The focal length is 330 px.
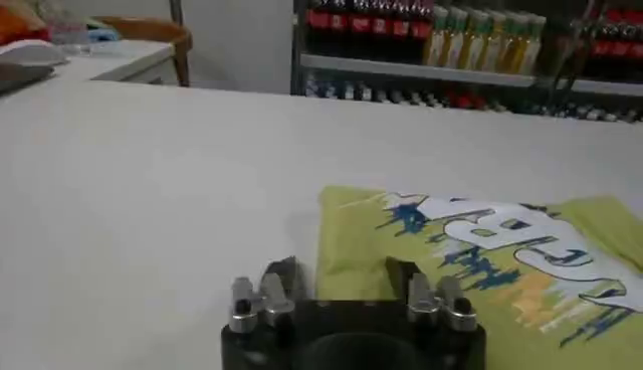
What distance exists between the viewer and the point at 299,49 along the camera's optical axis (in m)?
1.117

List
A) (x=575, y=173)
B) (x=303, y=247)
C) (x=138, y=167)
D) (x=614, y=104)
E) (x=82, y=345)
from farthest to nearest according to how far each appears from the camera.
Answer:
(x=614, y=104), (x=575, y=173), (x=138, y=167), (x=303, y=247), (x=82, y=345)

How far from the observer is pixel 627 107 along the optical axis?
1.509 m

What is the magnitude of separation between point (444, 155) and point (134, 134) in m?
0.383

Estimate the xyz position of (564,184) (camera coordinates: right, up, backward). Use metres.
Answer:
(0.280, 0.006, -0.381)

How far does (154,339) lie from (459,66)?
135.3cm

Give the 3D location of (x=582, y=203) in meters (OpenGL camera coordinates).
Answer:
(0.263, -0.014, -0.333)

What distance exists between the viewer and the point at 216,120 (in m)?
0.454

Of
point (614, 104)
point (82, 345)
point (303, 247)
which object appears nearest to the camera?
point (82, 345)

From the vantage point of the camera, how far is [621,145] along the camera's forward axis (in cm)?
50.6

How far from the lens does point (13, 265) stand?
0.715 feet

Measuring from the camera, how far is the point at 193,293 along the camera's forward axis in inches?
8.30

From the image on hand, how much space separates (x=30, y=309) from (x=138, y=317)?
0.203ft

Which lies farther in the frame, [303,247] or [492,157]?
[492,157]

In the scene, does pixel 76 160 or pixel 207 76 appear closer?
pixel 76 160

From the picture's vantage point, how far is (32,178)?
0.997ft

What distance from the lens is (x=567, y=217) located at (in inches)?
12.09

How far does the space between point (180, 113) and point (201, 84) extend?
5.031 ft

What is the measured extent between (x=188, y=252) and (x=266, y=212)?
0.074m

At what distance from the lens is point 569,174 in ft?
1.321

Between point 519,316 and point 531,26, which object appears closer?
point 519,316

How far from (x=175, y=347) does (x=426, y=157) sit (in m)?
0.335

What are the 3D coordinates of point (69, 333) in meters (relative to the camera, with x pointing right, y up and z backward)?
(-0.140, -0.080, -0.182)
